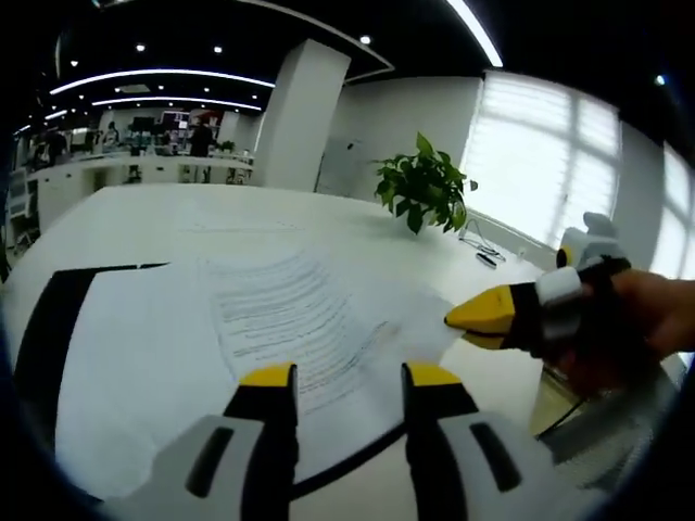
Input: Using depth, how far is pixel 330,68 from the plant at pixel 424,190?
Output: 276.5 centimetres
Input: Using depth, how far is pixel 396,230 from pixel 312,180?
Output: 246.7 centimetres
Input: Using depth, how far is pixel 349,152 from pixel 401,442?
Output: 351.5 centimetres
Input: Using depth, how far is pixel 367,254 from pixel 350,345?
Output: 30.7 centimetres
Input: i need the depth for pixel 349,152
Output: 317.5 centimetres
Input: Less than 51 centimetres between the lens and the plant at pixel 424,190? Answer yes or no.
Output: no
